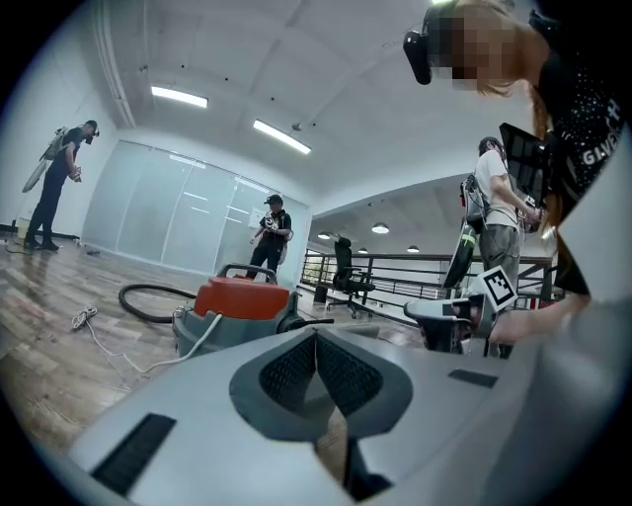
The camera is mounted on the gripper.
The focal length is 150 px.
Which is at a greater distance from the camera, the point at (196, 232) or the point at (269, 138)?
The point at (269, 138)
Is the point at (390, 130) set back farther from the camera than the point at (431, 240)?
Nope
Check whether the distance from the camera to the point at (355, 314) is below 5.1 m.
Yep
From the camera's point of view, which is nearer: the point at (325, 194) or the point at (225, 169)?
The point at (225, 169)
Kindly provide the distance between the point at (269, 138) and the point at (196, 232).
Approx. 3.05 m
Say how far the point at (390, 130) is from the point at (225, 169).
Approx. 3.93 m
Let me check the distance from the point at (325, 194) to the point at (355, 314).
Approx. 3.38 m
